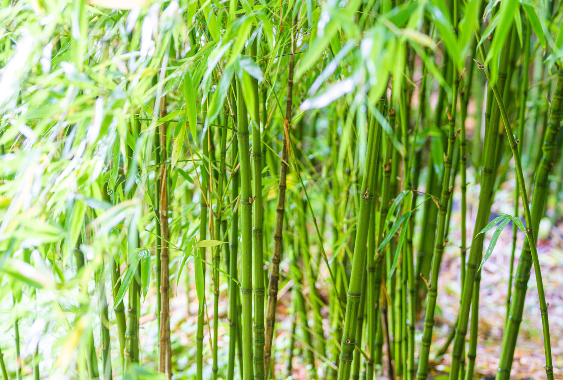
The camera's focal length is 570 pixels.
- Length of the green bamboo leaf seen at column 398, row 247?
(1) 23.6 centimetres
(2) 13.0 centimetres
- (2)
